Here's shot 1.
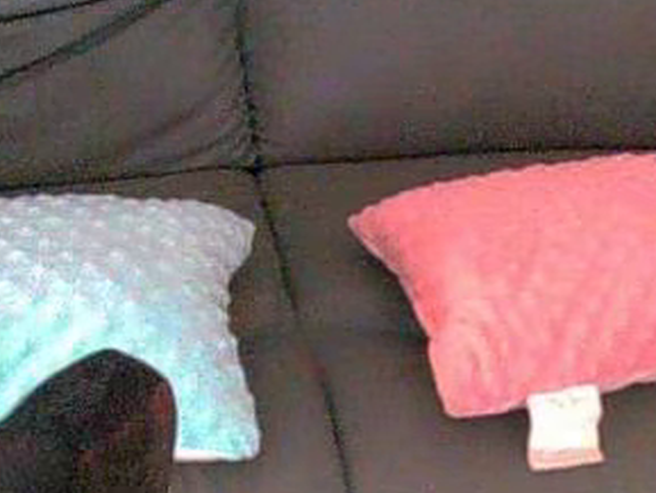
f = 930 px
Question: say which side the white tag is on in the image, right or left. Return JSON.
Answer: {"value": "right"}

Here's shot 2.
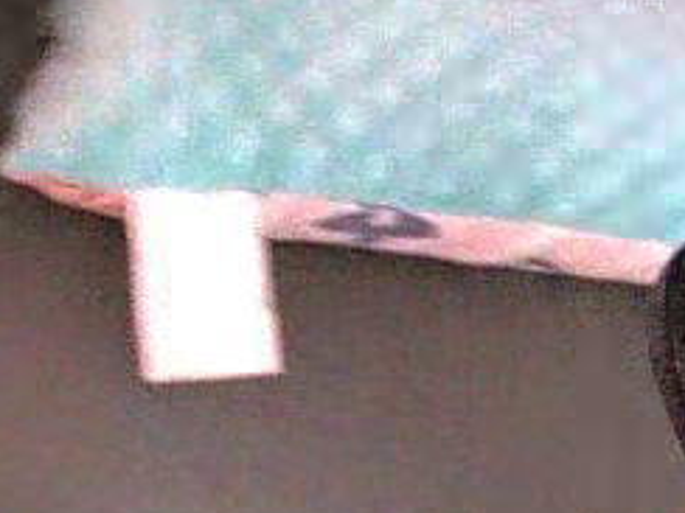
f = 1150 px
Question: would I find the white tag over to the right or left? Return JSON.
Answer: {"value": "left"}

